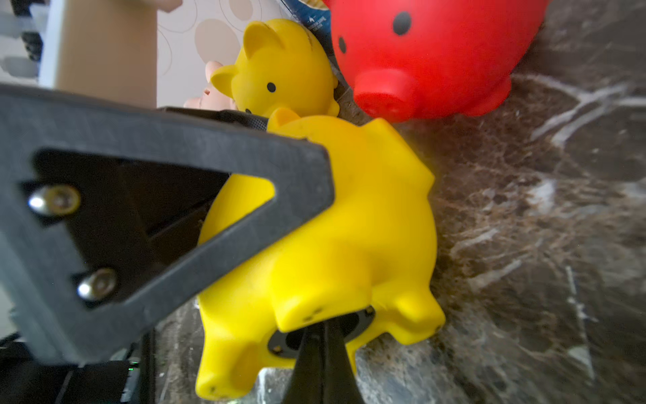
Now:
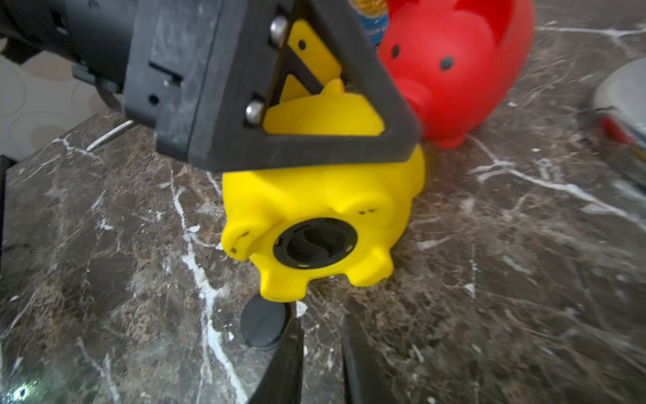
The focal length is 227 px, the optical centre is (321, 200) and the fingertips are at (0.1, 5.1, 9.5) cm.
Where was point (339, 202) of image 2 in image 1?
[278, 312]
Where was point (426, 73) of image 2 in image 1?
[384, 50]
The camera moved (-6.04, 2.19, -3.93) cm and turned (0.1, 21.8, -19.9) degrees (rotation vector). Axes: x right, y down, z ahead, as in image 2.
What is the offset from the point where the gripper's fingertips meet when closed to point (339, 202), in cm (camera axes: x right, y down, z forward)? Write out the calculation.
Match in image 1: (278, 312)
Lens distortion: small
Without the rotation = (278, 312) rotated by (-0.1, -21.8, 19.9) degrees = (131, 293)
Parallax in x = 131 - 339 = -208 px
Pixels from centre = 131 - 321 = -190 px
Depth = (focal length · move right - pixels from centre · move ahead) / parallax = (227 · (-6.04) - (-190) · (-3.93)) / (-208) = (-1371.08 - 746.7) / (-208) = -2117.78 / (-208) = 10.2 cm
Right of the camera = (x - centre x) · depth / focal length = (339 - 321) · 10.2 / 227 = 0.8 cm
Down from the camera = (y - centre y) · depth / focal length = (202 - 200) · 10.2 / 227 = 0.1 cm
From the fingertips = (right, down, depth) - fingertips = (0.8, 0.1, 10.2) - (0.1, 5.1, 9.5) = (0.7, -5.0, 0.7) cm
If I closed now, would that point be between the fingertips? no
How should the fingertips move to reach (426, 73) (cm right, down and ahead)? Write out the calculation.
Match in image 1: (384, 50)
Lens distortion: small
Without the rotation = (384, 50) rotated by (-0.1, -21.8, 19.9) degrees = (341, 75)
Parallax in x = 341 - 426 = -85 px
Pixels from centre = 341 - 321 = 20 px
Depth = (focal length · move right - pixels from centre · move ahead) / parallax = (227 · (-6.04) - 20 · (-3.93)) / (-85) = (-1371.08 - (-78.6)) / (-85) = -1292.48 / (-85) = 15.2 cm
Right of the camera ≈ 7.0 cm
Down from the camera ≈ -8.0 cm
From the fingertips = (right, down, depth) - fingertips = (7.0, -8.0, 15.2) - (0.1, 5.1, 9.5) = (6.9, -13.1, 5.7) cm
If I closed now, would that point be between the fingertips? no
